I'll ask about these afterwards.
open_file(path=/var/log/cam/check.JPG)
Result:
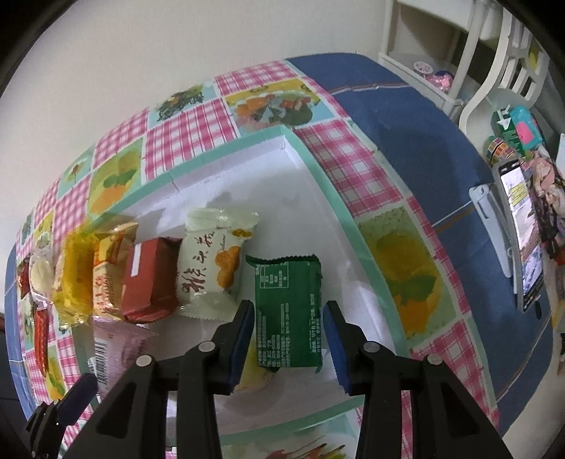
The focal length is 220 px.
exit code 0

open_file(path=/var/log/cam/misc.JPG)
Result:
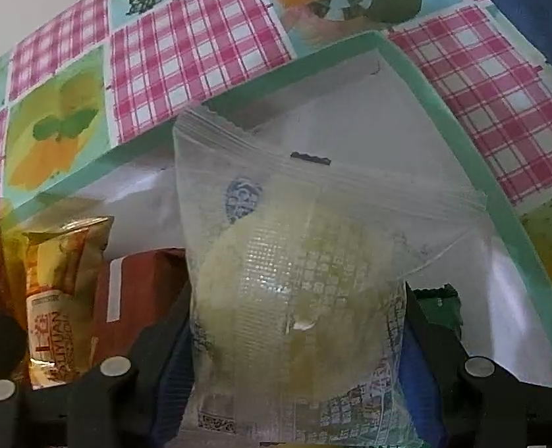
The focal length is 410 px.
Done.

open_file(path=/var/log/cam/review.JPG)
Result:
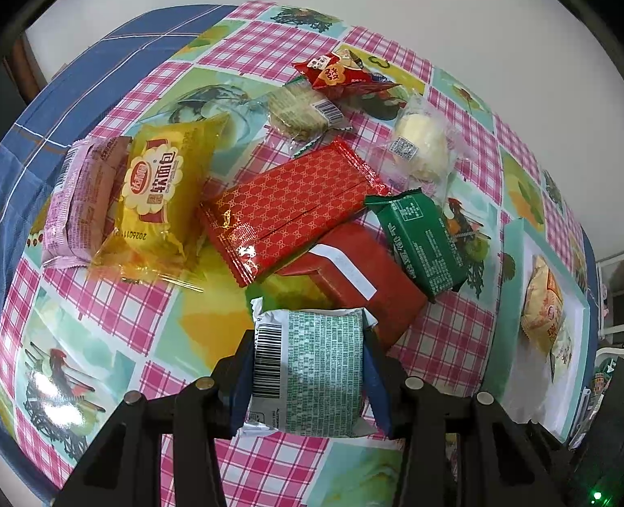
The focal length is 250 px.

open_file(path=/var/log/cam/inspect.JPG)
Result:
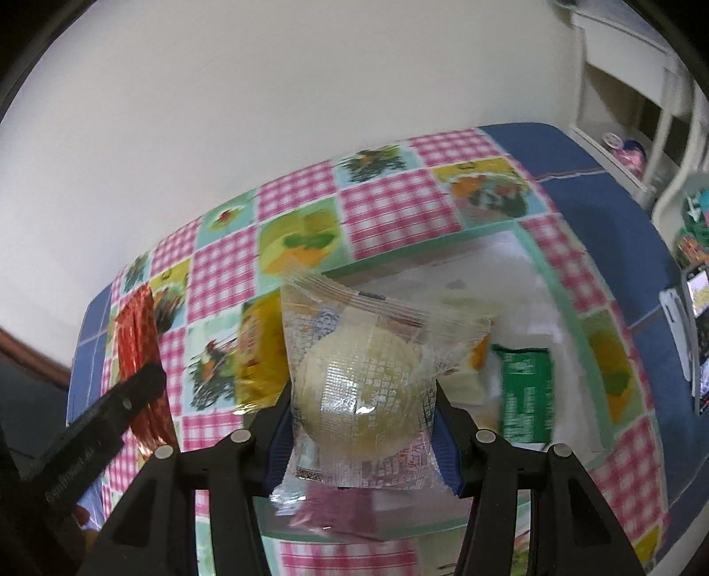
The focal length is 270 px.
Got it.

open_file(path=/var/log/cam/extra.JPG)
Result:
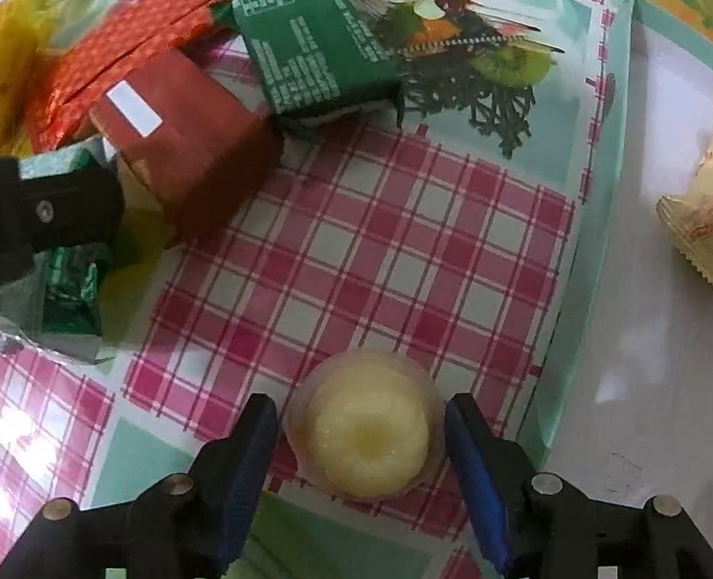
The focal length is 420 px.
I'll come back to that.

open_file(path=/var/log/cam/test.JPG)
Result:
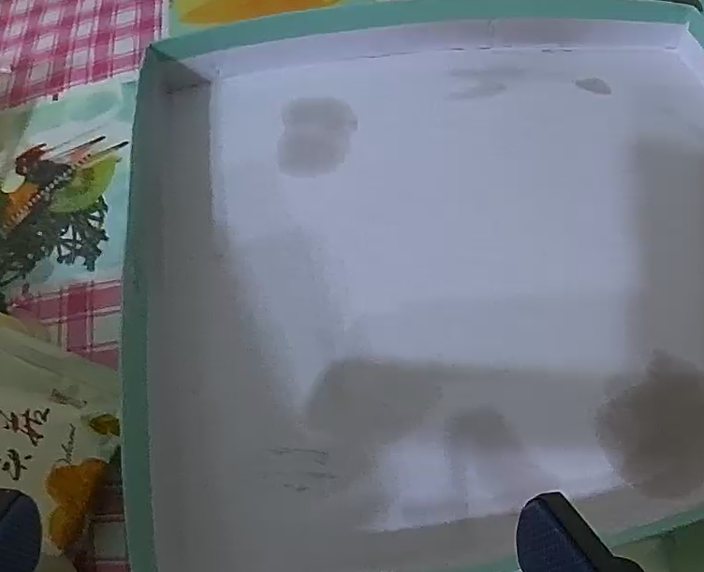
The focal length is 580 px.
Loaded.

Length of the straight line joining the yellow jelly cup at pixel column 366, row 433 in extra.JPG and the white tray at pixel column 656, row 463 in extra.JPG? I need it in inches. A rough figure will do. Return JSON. {"estimate_in": 4}
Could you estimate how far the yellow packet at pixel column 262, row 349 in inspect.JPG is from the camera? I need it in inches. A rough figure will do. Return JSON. {"estimate_in": 8}
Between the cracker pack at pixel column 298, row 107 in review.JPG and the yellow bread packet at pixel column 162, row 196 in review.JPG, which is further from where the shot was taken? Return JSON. {"estimate": "cracker pack"}
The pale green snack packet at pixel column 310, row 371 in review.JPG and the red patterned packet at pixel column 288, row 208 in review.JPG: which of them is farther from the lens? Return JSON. {"estimate": "red patterned packet"}
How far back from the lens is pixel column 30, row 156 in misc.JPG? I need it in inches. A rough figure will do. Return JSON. {"estimate_in": 11}
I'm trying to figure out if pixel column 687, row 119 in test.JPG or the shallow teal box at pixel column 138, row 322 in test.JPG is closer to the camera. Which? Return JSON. {"estimate": "shallow teal box at pixel column 138, row 322 in test.JPG"}
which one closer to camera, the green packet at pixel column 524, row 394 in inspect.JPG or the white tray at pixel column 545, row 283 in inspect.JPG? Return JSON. {"estimate": "green packet"}
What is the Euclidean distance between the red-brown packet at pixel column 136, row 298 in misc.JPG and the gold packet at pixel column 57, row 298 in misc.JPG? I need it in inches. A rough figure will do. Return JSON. {"estimate_in": 2}
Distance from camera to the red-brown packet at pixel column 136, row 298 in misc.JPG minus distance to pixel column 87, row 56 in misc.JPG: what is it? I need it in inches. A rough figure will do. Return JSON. {"estimate_in": -5}
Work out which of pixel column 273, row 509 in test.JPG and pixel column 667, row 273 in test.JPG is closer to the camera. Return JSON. {"estimate": "pixel column 273, row 509 in test.JPG"}
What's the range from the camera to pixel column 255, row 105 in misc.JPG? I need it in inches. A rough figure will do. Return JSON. {"estimate_in": 8}
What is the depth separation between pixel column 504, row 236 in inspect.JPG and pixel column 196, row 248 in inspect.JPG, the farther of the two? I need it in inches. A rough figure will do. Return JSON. {"estimate_in": 5}
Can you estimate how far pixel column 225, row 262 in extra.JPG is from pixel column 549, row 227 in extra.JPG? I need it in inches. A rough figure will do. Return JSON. {"estimate_in": 4}
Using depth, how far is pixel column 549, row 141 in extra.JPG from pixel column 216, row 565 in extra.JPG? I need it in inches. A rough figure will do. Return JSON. {"estimate_in": 6}
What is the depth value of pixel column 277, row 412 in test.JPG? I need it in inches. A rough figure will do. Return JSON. {"estimate_in": 7}
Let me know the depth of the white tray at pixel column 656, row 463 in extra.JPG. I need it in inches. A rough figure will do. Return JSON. {"estimate_in": 5}
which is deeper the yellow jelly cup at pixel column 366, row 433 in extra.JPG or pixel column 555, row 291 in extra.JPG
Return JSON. {"estimate": "pixel column 555, row 291 in extra.JPG"}
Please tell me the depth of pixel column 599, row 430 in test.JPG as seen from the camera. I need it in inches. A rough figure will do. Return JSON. {"estimate_in": 7}
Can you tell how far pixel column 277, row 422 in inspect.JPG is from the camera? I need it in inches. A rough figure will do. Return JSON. {"estimate_in": 3}
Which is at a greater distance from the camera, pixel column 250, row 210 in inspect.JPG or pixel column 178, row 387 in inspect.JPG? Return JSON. {"estimate": "pixel column 250, row 210 in inspect.JPG"}
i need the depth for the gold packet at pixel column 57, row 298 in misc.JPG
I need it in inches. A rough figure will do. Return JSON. {"estimate_in": 7}
